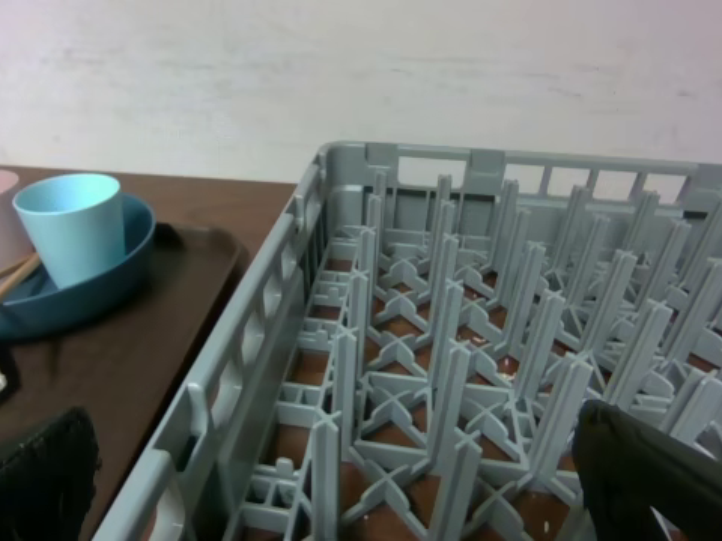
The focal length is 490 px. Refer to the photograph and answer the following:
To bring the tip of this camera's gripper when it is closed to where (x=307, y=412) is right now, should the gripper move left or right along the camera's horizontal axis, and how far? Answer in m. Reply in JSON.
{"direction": "left", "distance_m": 0.024}

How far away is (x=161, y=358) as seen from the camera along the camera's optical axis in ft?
1.098

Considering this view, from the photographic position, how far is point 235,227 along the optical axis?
19.95 inches

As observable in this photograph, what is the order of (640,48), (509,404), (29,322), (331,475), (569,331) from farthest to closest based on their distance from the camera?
(640,48), (569,331), (29,322), (509,404), (331,475)

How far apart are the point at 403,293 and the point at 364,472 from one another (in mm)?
180

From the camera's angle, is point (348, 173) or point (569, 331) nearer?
point (569, 331)

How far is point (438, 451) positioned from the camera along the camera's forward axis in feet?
0.850

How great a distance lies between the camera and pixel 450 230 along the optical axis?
438mm

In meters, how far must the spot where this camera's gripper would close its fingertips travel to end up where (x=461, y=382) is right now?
0.151

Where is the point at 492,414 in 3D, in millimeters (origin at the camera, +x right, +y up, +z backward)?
(77, -84, -293)

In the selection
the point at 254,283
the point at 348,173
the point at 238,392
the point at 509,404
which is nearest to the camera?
the point at 238,392

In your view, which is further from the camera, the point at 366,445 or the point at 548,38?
the point at 548,38

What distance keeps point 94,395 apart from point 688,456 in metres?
0.321

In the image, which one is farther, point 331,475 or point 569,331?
point 569,331

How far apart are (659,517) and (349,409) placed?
0.610 ft

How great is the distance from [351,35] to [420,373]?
14.99 inches

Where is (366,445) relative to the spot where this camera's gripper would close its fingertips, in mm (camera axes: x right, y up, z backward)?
(10, -61, -172)

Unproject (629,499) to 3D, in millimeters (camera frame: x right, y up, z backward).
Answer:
(40, -35, -77)

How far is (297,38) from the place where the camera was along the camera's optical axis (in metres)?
0.528

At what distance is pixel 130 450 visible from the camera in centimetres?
27.0

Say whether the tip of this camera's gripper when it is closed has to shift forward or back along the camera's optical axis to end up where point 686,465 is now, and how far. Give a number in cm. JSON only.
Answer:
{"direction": "back", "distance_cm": 2.4}

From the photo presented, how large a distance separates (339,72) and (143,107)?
0.246m

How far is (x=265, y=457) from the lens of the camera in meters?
0.265

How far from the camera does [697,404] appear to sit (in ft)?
0.786

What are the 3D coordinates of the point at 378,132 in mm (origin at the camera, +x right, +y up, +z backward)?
(19, 161, -573)

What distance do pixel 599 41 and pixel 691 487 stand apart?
1.807 feet

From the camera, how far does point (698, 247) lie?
0.421 metres
